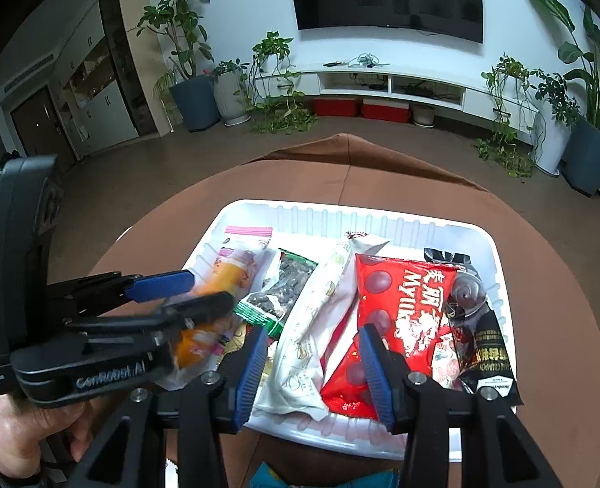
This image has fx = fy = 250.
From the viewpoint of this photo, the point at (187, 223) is 0.322 m away.
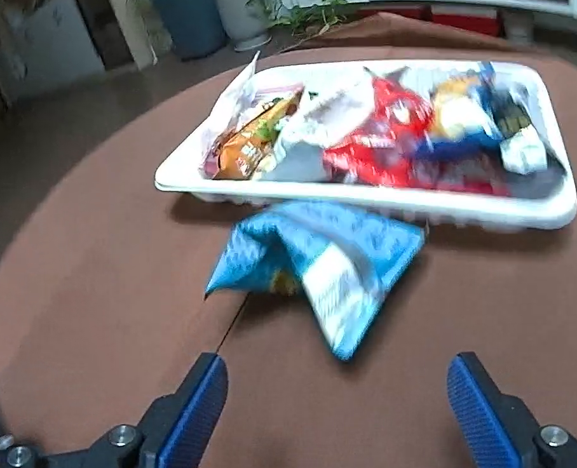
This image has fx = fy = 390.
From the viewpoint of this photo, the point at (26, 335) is 0.247 m away.
